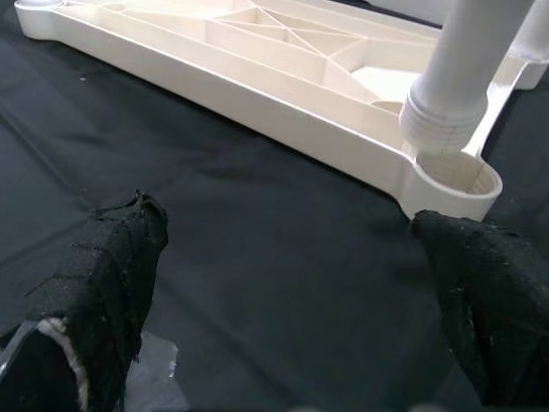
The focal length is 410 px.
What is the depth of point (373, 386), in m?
0.168
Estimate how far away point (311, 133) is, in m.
0.306
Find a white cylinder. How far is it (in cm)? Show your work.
Location: (443, 109)
Edge pixels: (437, 46), (495, 73)
Span in pixels = √((495 - 437)² + (73 - 46)²) = 64 px
Physical span ≈ 3.5 cm
Distance = focal length × physical span / span in pixels = 410 × 3.5 / 64 = 22.4 cm
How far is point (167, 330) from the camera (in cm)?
18.2
